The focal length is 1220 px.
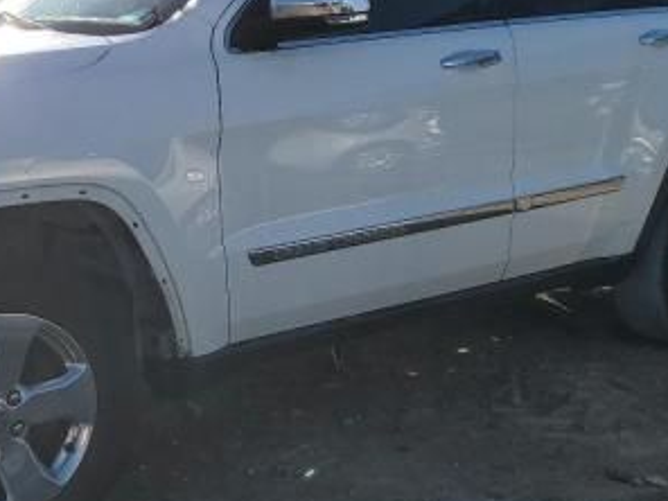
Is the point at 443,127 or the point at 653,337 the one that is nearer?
the point at 443,127

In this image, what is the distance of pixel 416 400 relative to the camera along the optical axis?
4.67 meters

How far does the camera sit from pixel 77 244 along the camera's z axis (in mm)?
3387

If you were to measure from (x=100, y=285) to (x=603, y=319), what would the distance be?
306 cm

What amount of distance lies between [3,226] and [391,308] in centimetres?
141

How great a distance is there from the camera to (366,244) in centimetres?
385

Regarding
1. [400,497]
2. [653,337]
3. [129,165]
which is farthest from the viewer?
[653,337]

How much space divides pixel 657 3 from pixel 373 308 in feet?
6.27

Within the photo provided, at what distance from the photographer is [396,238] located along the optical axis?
394 cm

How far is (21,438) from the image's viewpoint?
10.5 feet

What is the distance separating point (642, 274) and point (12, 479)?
9.55 feet

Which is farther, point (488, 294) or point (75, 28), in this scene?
point (488, 294)

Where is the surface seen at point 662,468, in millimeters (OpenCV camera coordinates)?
(1068, 711, 4132)

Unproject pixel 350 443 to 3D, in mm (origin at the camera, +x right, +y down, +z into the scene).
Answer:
(55, 662, 4238)

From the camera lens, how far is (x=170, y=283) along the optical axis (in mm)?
3403

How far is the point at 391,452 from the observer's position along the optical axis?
4.18m

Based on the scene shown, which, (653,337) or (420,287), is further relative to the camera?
(653,337)

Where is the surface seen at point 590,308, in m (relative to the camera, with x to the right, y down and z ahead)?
(1.21, 0.27, 5.92)

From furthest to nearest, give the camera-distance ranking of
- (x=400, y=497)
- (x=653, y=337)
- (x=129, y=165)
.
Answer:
1. (x=653, y=337)
2. (x=400, y=497)
3. (x=129, y=165)

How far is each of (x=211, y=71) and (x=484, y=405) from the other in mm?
1868

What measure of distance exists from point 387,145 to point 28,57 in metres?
1.21

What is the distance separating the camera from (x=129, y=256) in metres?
3.37

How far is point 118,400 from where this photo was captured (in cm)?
335
